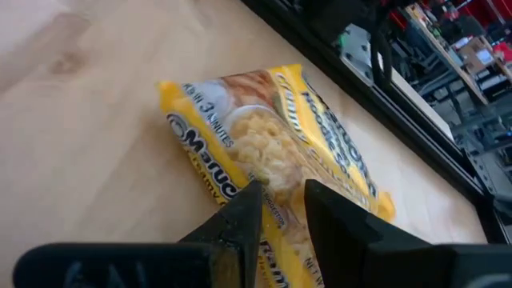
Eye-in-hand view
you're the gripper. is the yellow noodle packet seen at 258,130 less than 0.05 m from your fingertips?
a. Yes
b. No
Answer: a. Yes
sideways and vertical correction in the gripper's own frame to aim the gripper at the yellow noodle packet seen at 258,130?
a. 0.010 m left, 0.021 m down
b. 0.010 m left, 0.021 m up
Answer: b. 0.010 m left, 0.021 m up
